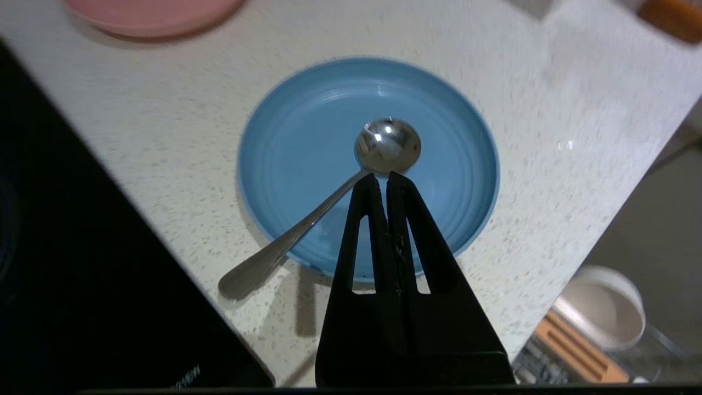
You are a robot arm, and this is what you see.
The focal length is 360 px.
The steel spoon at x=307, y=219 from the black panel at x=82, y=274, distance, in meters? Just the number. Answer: 0.159
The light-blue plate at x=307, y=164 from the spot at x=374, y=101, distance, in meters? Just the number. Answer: 0.082
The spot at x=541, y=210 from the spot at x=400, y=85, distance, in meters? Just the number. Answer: 0.154
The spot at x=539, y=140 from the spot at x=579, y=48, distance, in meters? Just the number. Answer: 0.127
